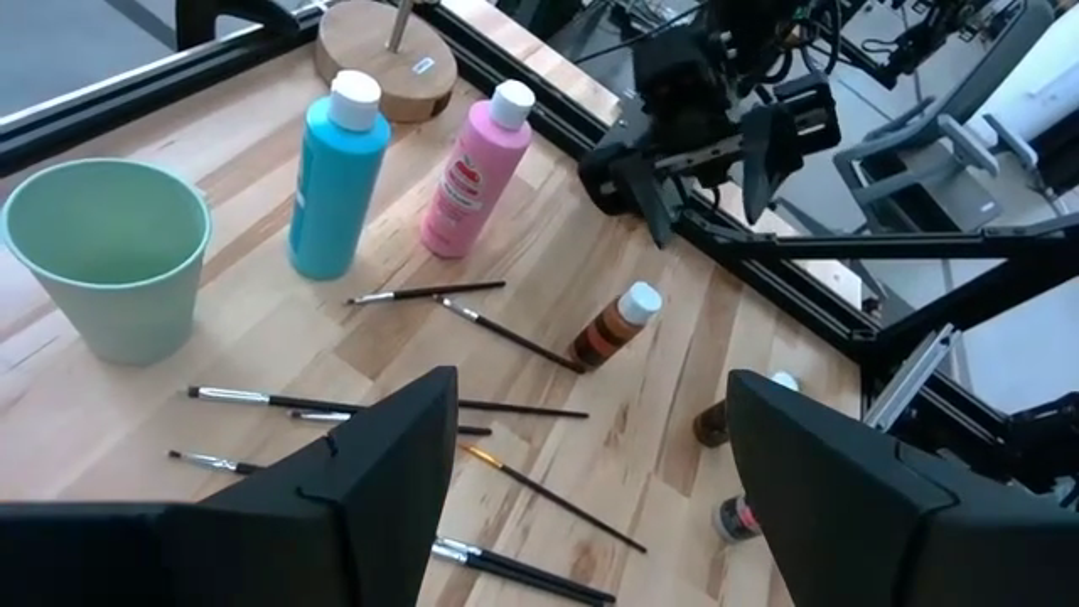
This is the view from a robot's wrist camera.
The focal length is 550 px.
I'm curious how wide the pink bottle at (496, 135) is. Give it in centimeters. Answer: The pink bottle at (496, 135): about 4.6 cm.
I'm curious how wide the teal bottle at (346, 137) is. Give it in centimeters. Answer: The teal bottle at (346, 137): about 4.6 cm.
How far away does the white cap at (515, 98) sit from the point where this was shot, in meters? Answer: It's about 0.376 m away.
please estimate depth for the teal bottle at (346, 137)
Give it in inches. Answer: 12.7 in or so.
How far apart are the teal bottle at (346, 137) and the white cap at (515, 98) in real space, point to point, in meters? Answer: ~0.119 m
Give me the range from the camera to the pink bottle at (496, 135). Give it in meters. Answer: Depth: 0.386 m.
